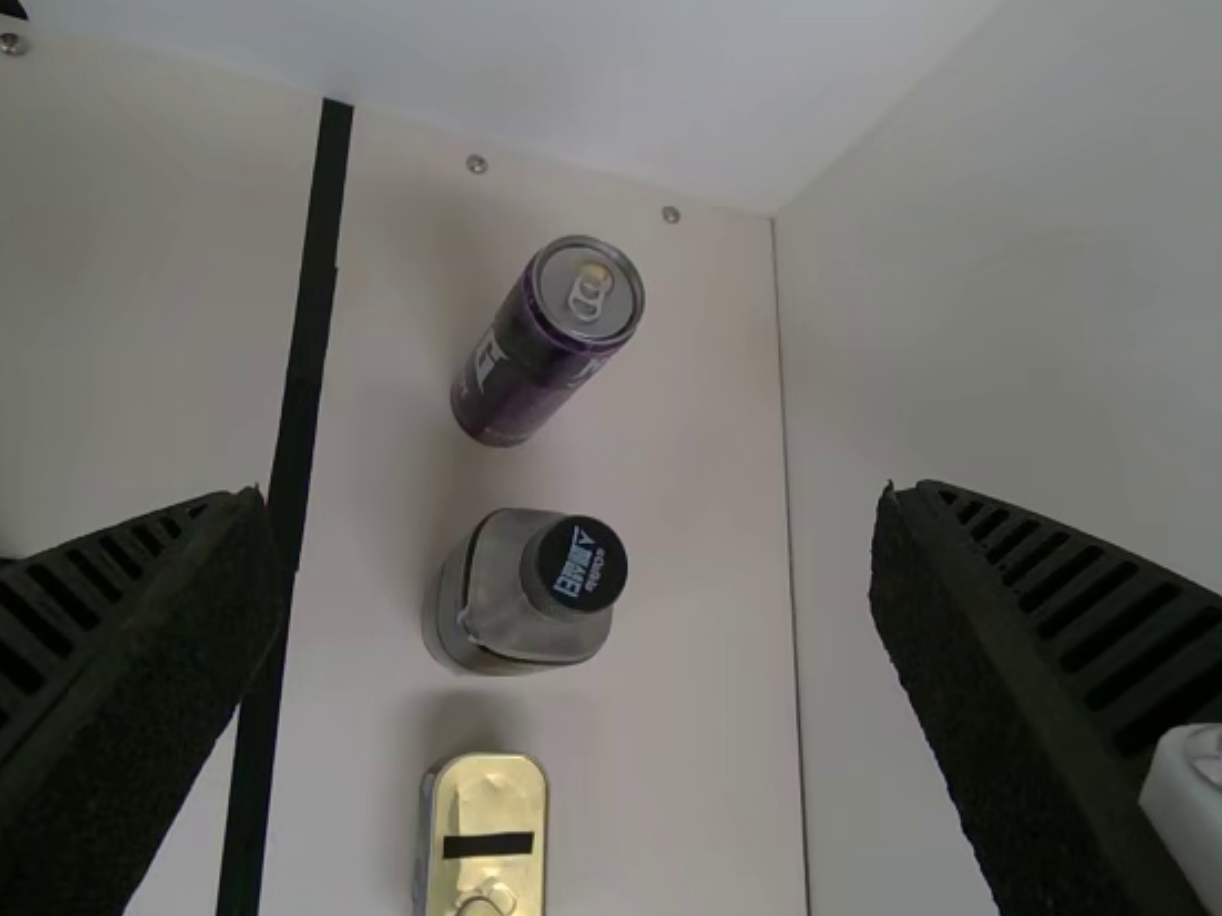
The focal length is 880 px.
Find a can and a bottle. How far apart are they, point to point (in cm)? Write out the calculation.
Can: pixel (575, 304), depth ≈ 38.9 cm
Bottle: pixel (520, 599), depth ≈ 35.0 cm
Gap across the image ≈ 12.6 cm
Depth gap = 38.9 - 35.0 = 3.9 cm
Distance = √(gap across the image² + depth gap²) = √(12.6² + 3.9²) = 13.2 cm
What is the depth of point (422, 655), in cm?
46.2
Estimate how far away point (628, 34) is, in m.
0.495
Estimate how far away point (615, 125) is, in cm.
56.3
